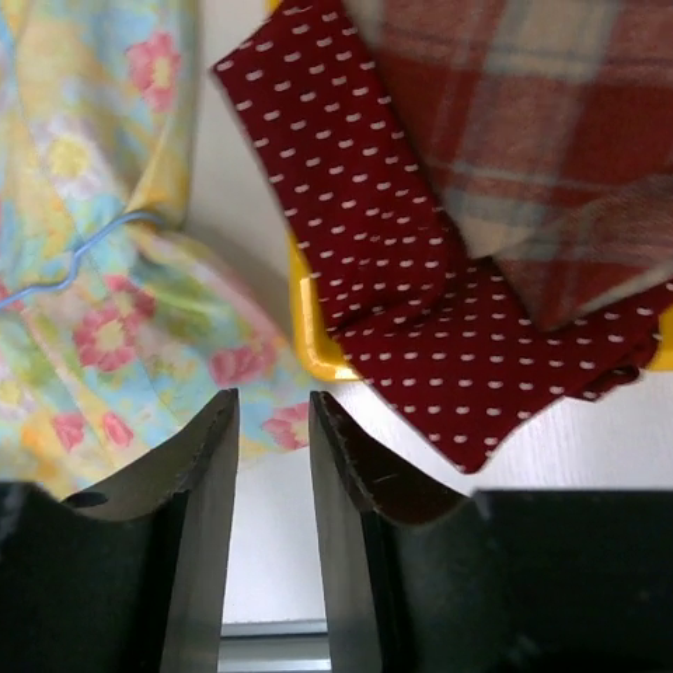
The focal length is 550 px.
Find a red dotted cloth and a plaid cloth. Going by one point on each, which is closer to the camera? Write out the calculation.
Red dotted cloth: at (422, 281), depth ≈ 26.6 cm
Plaid cloth: at (550, 126), depth ≈ 22.8 cm
Compare the depths: 22.8 < 26.6
Closer to the camera: plaid cloth
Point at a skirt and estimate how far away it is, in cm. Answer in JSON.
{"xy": [30, 253], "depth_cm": 36.3}
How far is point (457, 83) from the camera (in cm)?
23.5
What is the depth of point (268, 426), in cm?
35.1
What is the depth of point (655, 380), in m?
0.302
